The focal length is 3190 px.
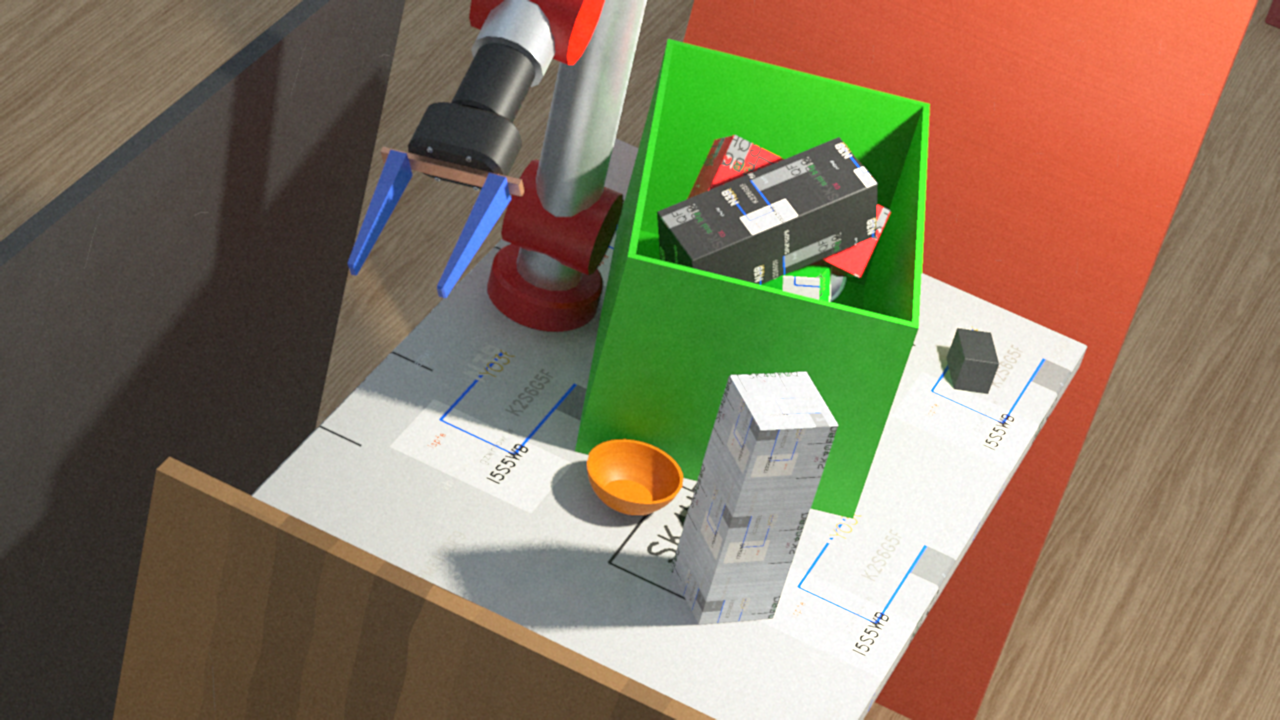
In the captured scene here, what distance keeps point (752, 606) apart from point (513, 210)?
1.543 ft

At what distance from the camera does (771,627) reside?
2.75m

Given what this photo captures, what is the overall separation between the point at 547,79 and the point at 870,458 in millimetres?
2048

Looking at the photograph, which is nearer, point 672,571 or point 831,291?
point 672,571

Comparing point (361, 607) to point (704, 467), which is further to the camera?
point (704, 467)

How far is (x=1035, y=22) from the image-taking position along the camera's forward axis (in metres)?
3.32

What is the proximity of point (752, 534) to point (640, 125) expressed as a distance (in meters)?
2.14

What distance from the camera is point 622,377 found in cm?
283.0

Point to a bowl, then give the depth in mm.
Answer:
[633,476], 2863 mm

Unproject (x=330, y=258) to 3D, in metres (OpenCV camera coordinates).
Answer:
(-0.338, -0.111, 3.485)

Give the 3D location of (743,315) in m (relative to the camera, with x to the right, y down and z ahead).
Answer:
(0.090, -0.039, 2.778)

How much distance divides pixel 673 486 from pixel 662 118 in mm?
439

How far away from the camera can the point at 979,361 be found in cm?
307.4

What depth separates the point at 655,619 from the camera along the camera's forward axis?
272.5 cm

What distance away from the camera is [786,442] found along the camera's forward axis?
262.5 centimetres

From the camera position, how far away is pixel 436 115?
2.56m

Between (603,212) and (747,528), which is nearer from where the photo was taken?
(747,528)

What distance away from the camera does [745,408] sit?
2628mm
